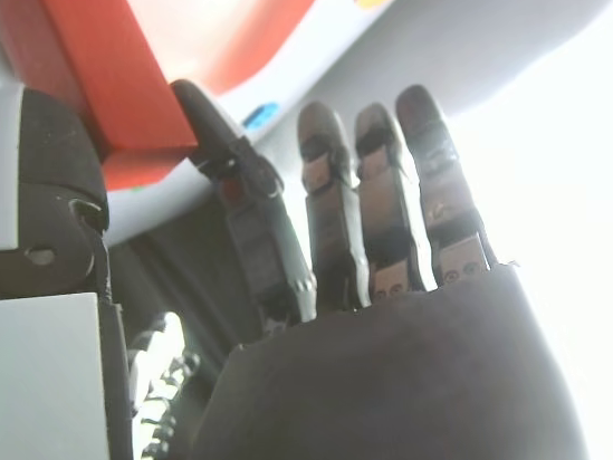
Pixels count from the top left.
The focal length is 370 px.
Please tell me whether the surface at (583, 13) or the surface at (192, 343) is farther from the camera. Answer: The surface at (192, 343)
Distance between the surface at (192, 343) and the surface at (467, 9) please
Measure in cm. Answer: Roughly 74.1 centimetres
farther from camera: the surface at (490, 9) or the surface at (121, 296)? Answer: The surface at (121, 296)
